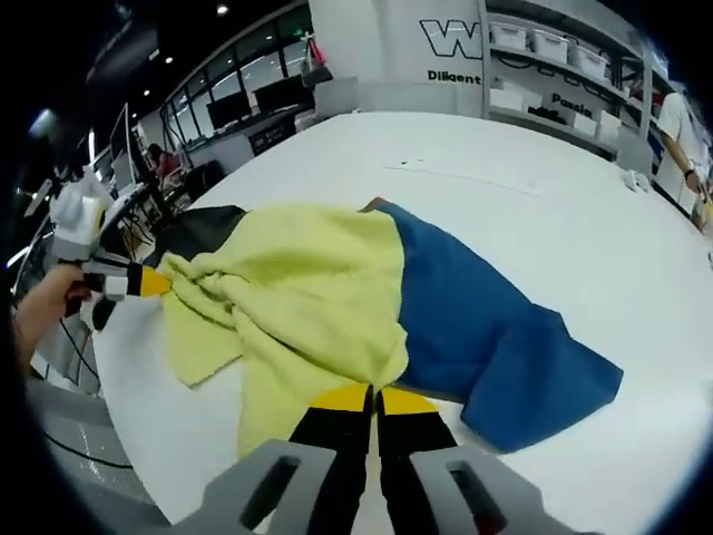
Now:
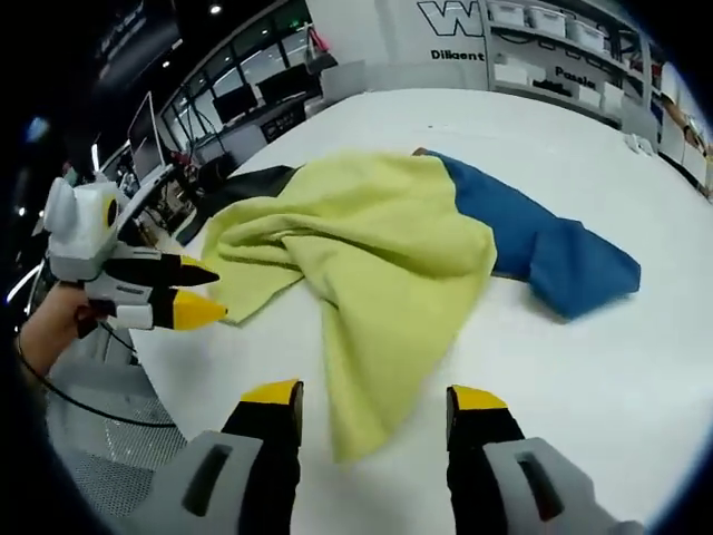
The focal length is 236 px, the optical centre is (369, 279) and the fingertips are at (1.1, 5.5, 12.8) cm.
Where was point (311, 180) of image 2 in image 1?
[253, 233]
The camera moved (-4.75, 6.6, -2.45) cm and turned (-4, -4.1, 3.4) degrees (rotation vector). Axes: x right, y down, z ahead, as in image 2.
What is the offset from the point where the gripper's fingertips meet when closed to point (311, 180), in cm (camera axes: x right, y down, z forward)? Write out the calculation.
In image 1: (253, 233)
Lens distortion: too large to triangulate
Estimated depth ≈ 28.3 cm
Right of the camera ≈ -7.7 cm
Down from the camera ≈ -13.1 cm
From the fingertips = (right, down, depth) − fingertips = (-7.7, -13.1, 28.3) − (1.1, 5.5, 12.8) = (-8.8, -18.6, 15.5) cm
Is that point where the fingertips would close? no
